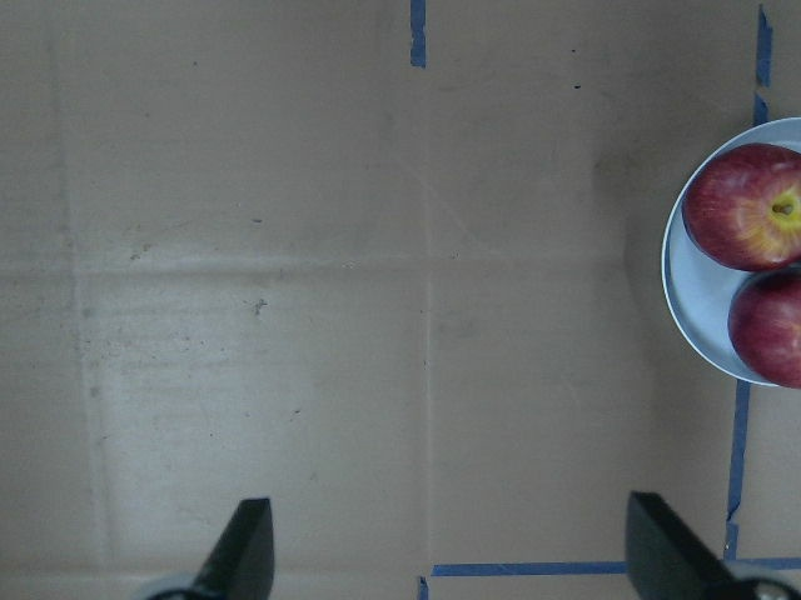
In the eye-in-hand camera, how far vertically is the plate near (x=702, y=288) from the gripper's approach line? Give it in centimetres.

4.4 centimetres up.

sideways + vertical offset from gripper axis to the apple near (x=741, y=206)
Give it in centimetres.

18.5 centimetres to the right, 9.6 centimetres up.

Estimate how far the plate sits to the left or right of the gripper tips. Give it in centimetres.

19.7 centimetres to the right.

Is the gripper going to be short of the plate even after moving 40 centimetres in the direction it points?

No.

